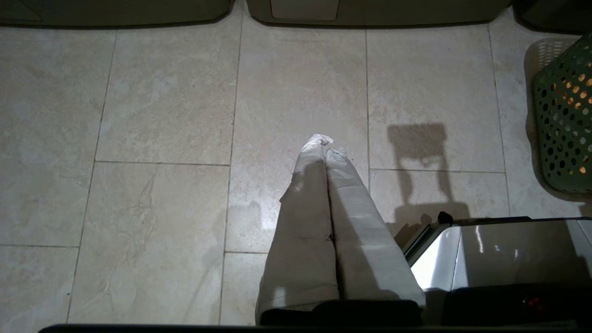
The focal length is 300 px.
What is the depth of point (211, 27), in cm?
86.7
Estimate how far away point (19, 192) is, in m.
0.784
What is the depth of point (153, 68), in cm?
84.4
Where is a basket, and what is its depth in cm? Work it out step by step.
Pixel: (564, 115)
Endpoints: (562, 52), (562, 191)
Size in the image = 191 - 52 = 139 px
Physical size ≈ 33.1 cm
Distance = focal length × physical size / size in the image = 300 × 33.1 / 139 = 71.4 cm
